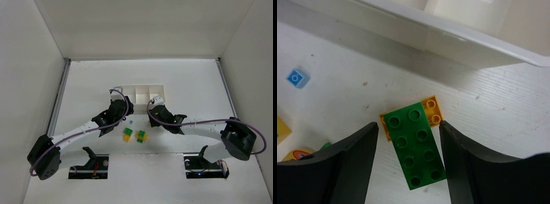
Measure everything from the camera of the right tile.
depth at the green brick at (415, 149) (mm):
129
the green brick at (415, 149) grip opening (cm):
3.1
